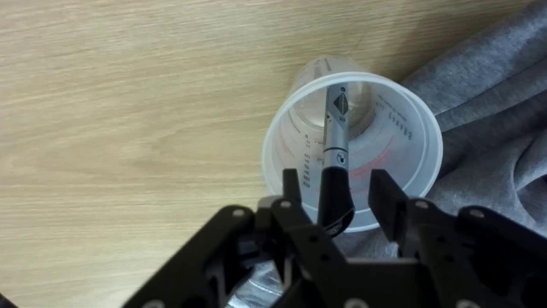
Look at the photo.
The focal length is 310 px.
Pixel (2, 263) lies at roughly 36.7 cm from the camera.
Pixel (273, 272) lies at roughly 32.0 cm from the camera.
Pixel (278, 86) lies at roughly 25.7 cm from the camera.
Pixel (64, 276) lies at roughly 37.8 cm from the camera.
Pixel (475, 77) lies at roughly 21.7 cm from the camera.
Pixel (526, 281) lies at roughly 9.8 cm from the camera.
